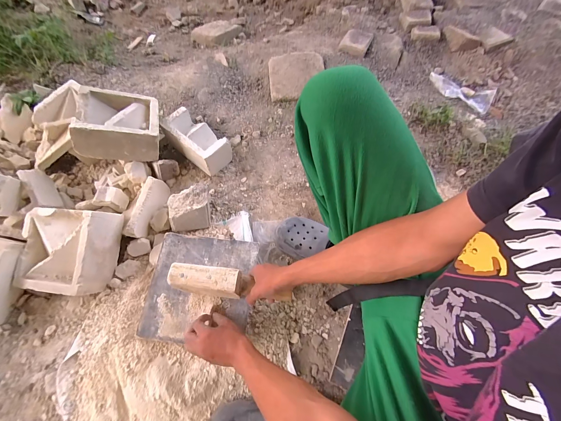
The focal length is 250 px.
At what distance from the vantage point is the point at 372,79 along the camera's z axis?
1.062ft

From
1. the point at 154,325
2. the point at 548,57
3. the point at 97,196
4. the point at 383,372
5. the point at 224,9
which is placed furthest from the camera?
the point at 224,9

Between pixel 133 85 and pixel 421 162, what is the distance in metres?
0.993

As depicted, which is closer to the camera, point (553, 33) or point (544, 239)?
point (544, 239)

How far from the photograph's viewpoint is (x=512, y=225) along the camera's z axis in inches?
8.77

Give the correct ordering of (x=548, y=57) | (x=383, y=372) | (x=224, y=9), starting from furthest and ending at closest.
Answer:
(x=224, y=9)
(x=548, y=57)
(x=383, y=372)

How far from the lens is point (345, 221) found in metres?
0.399

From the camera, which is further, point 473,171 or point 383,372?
point 473,171

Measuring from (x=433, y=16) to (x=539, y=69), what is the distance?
44.4cm

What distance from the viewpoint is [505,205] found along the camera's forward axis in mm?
236

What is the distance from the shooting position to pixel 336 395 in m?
0.577

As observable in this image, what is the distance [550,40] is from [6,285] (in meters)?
1.894

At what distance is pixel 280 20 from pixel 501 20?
39.04 inches

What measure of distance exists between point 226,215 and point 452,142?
0.769 meters

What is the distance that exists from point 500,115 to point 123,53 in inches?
63.84

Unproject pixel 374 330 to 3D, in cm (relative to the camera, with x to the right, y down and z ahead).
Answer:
(13.8, 17.5, 36.1)

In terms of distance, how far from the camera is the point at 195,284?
1.605 feet

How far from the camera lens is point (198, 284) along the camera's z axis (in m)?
0.489

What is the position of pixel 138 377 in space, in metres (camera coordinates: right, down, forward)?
(-0.294, 0.344, 0.509)

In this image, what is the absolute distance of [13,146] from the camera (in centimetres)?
77.0

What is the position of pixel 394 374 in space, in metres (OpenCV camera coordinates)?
(0.143, 0.205, 0.309)

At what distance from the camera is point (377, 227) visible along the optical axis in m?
0.363

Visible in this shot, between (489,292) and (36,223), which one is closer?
(489,292)
